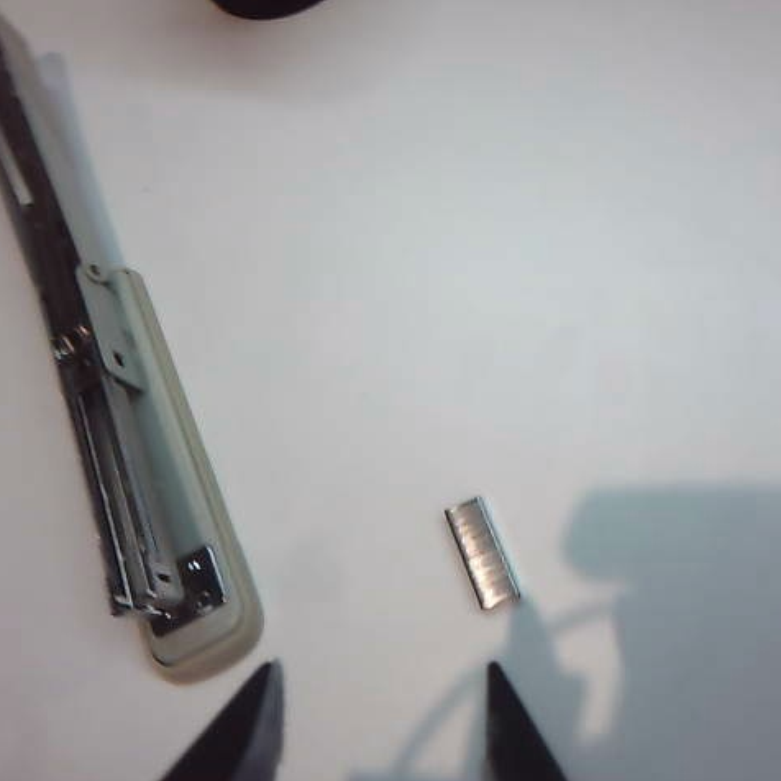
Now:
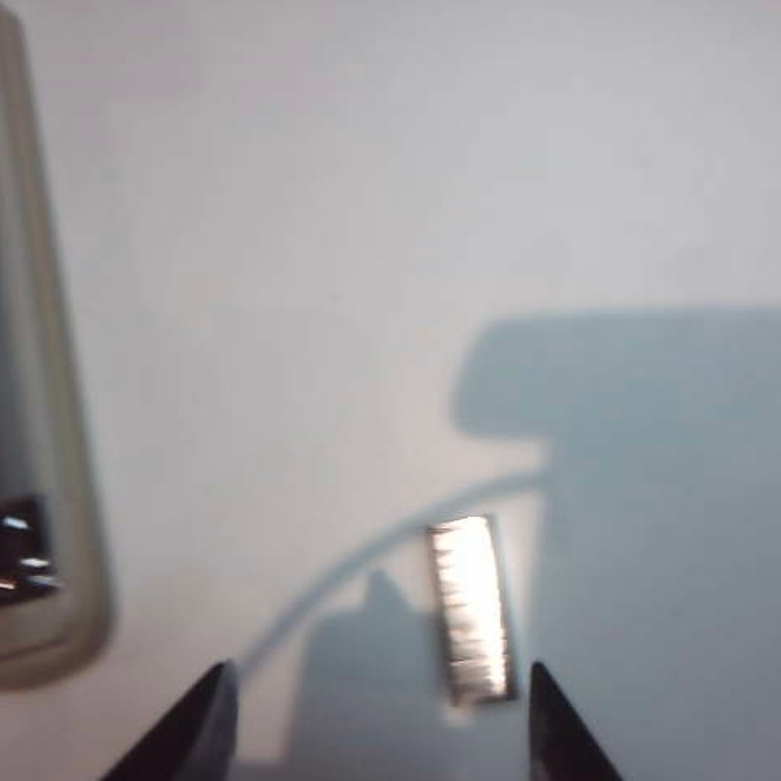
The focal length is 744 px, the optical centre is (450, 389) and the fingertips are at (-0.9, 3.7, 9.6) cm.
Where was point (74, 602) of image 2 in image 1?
[239, 603]
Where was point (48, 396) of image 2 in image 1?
[201, 487]
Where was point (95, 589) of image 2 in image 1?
[249, 594]
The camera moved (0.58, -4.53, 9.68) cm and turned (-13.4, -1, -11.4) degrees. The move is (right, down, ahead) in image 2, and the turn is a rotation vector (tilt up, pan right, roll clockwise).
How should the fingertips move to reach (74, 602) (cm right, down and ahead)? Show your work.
Same point in image 1: (239, 603)
Lens distortion: small
With the camera's turn undone = (239, 603) rotated by (13.4, 1, 11.4) degrees = (240, 382)
Disparity in y = 382 − 602 = -220 px
Pixels from centre = 382 − 389 = -7 px
Depth = (focal length × move down − pixels from centre × move ahead) ÷ disparity = (744 × (-4.53) − (-7) × 9.68) ÷ (-220) = (-3370.32 − (-67.76)) ÷ (-220) = -3302.56 ÷ (-220) = 15.0 cm
Right of the camera = (x − centre x) × depth ÷ focal length = (74 − 450) × 15.0 ÷ 744 = -7.6 cm
Down from the camera = (y − centre y) × depth ÷ focal length = (602 − 389) × 15.0 ÷ 744 = 4.3 cm
Offset = (right, down, depth) − fingertips = (-7.6, 4.3, 15.0) − (-0.9, 3.7, 9.6) = (-6.7, 0.6, 5.4) cm
Between the fingers? no
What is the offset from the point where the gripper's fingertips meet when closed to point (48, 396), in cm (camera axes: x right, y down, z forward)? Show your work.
Same point in image 1: (201, 487)
Lens distortion: small
With the camera's turn undone = (201, 487) rotated by (13.4, 1, 11.4) degrees = (217, 263)
Disparity in x = 217 − 48 = 169 px
Pixels from centre = 217 − 450 = -233 px
Depth = (focal length × move right − pixels from centre × move ahead) ÷ disparity = (744 × 0.58 − (-233) × 9.68) ÷ 169 = (431.52 − (-2255.44)) ÷ 169 = 2686.96 ÷ 169 = 15.9 cm
Right of the camera = (x − centre x) × depth ÷ focal length = (48 − 450) × 15.9 ÷ 744 = -8.6 cm
Down from the camera = (y − centre y) × depth ÷ focal length = (396 − 389) × 15.9 ÷ 744 = 0.1 cm
Offset = (right, down, depth) − fingertips = (-8.6, 0.1, 15.9) − (-0.9, 3.7, 9.6) = (-7.7, -3.6, 6.3) cm
Between the fingers? no
